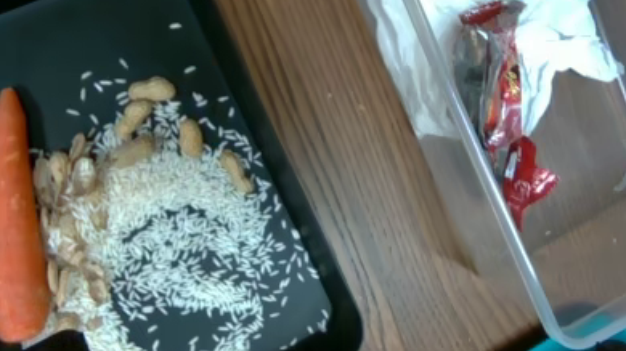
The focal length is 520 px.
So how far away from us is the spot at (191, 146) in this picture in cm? 31 cm
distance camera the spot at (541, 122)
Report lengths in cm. 36 cm
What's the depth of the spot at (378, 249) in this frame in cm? 34 cm
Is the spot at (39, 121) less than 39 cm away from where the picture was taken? yep
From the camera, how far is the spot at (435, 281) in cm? 35 cm
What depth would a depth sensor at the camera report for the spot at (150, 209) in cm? 31 cm
